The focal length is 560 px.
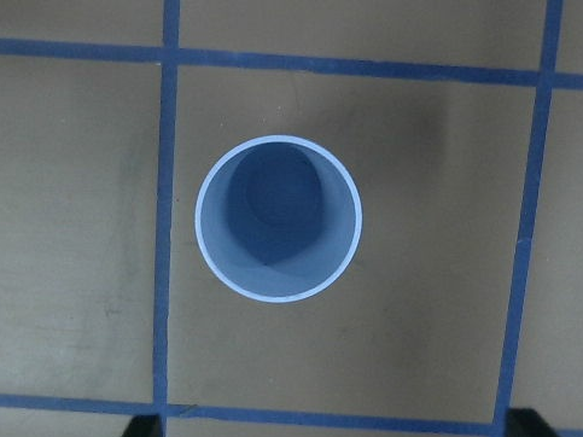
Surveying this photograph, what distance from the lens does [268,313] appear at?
0.373 meters

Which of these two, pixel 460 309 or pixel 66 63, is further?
pixel 460 309

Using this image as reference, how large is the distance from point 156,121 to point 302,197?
0.103m

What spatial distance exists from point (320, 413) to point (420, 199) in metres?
0.161

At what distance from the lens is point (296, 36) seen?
34.3cm

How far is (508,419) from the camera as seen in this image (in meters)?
0.143

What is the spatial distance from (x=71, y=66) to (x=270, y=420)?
26.6 centimetres

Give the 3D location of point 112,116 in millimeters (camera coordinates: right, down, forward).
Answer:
(-112, -64, 351)

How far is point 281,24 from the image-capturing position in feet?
1.121

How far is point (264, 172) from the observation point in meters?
0.356

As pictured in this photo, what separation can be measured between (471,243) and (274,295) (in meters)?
0.161

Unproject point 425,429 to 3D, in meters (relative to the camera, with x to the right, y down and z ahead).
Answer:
(0.093, 0.146, 0.387)

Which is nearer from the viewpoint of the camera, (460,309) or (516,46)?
(516,46)

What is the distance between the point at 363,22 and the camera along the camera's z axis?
0.341 meters

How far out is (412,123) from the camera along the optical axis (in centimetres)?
35.2

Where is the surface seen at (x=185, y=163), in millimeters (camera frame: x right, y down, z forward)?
(-68, -35, 356)

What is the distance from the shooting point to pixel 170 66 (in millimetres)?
346

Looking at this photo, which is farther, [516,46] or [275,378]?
[275,378]

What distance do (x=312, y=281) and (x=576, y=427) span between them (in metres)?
0.247

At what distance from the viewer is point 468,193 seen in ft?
1.179

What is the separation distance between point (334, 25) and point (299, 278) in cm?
15.9
